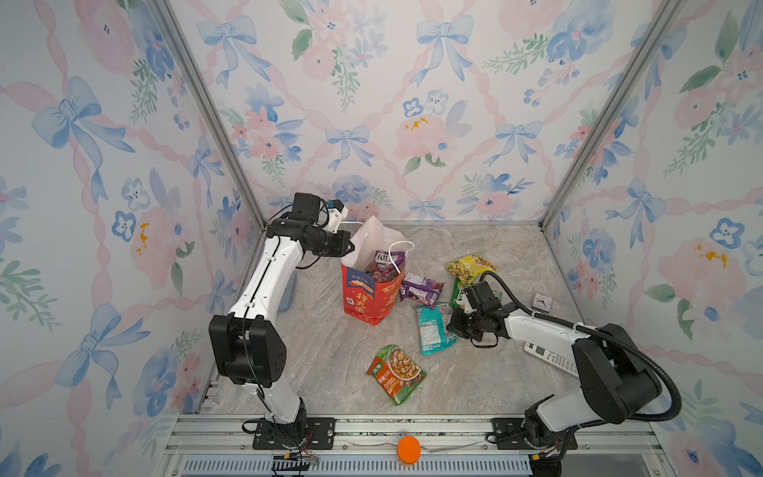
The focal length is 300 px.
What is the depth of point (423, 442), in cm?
74.7
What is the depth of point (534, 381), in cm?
84.0
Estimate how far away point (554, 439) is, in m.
0.693
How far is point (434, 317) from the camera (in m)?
0.928
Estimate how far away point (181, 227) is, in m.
0.778
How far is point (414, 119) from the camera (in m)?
0.944
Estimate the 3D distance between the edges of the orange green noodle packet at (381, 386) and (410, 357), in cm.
11.7
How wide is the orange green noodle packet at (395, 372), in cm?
14.6
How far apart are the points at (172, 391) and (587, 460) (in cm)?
105.3
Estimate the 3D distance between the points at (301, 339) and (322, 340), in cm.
6.6
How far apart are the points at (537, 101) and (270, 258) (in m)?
0.889
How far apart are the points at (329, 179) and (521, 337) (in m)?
0.831
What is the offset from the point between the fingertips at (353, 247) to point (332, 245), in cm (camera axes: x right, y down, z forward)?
-4.1, -0.2, -10.8
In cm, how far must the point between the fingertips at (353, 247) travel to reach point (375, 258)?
12.5
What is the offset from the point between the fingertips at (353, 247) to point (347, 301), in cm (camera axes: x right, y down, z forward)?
-2.3, 16.0, 4.9
